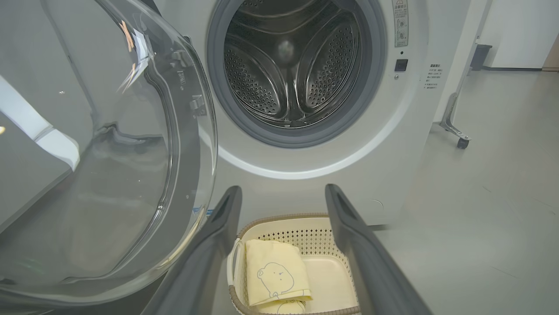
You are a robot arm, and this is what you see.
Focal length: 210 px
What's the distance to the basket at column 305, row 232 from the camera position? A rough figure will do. 21 inches.
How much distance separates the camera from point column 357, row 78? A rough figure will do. 17 inches.
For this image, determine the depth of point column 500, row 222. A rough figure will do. 25 inches.
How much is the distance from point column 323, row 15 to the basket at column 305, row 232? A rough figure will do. 24 inches.
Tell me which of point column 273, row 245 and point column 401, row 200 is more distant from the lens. Point column 401, row 200.
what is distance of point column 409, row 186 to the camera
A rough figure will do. 21 inches.
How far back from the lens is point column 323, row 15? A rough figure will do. 23 inches.
